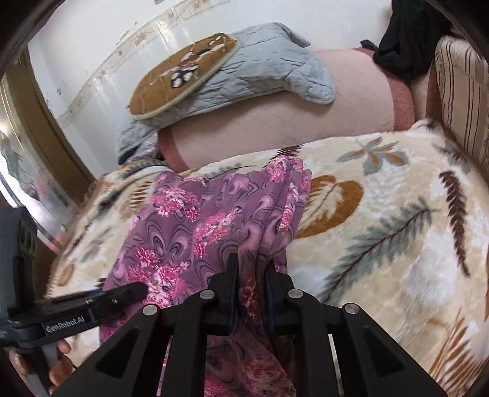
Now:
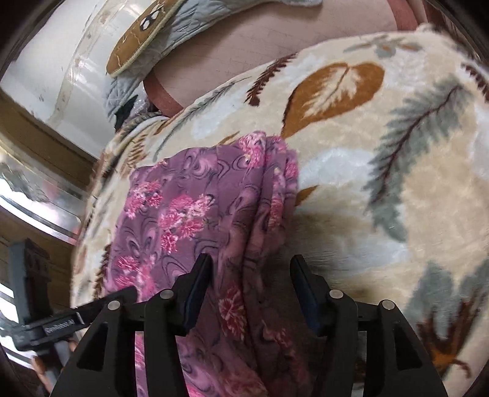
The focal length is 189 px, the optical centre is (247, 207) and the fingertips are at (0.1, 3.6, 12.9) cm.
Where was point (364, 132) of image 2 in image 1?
[327, 254]
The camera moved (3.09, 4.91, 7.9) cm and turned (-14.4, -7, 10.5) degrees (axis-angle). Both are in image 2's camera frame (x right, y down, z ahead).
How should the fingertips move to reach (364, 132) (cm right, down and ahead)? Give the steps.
In image 1: (327, 254)
Lens distortion: too large to triangulate
Depth ≈ 13.3 cm
Right of the camera ≈ 10.2 cm
Down from the camera ≈ -6.6 cm
Offset = (right, down, depth) - fingertips = (10.2, -6.6, 13.3) - (0.1, 3.6, 12.9) = (10.1, -10.2, 0.4) cm
Between the fingers? no
